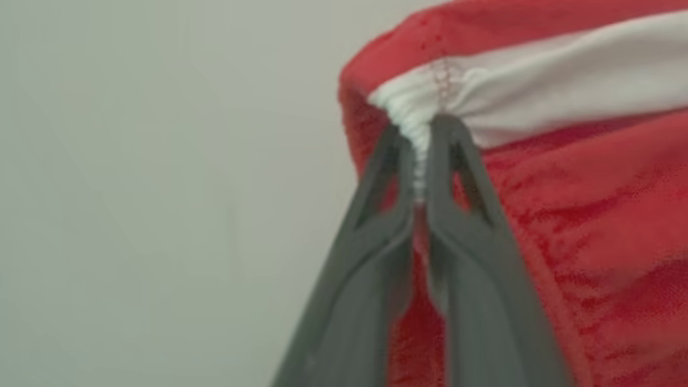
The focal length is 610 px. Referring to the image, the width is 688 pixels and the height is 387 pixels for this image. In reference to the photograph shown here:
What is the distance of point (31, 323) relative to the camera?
1.207 ft

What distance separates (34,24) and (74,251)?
4.98 inches

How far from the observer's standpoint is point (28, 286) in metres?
0.36

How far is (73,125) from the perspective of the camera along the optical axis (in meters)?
0.33

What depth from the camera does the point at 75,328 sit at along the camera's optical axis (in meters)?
0.38

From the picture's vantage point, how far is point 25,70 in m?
0.31

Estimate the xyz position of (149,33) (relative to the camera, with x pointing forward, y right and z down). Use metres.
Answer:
(0.319, -0.101, -0.085)

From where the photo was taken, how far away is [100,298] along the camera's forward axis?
1.220 ft

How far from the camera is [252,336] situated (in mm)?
410

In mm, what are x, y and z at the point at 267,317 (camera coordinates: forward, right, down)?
(407, -47, 79)

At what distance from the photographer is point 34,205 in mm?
341

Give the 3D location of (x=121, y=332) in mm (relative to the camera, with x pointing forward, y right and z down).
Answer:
(385, -131, 82)

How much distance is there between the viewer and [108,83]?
0.32 meters

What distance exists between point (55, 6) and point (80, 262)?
0.468 ft
